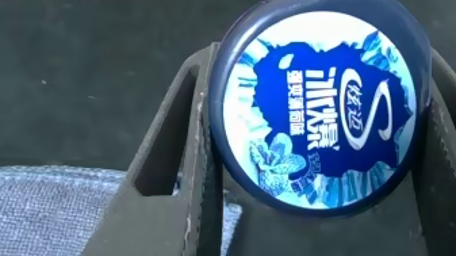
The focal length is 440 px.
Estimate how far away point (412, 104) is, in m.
0.092
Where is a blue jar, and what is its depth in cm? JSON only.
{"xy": [321, 84], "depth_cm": 8.8}
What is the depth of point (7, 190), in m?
0.152
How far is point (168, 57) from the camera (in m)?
0.194
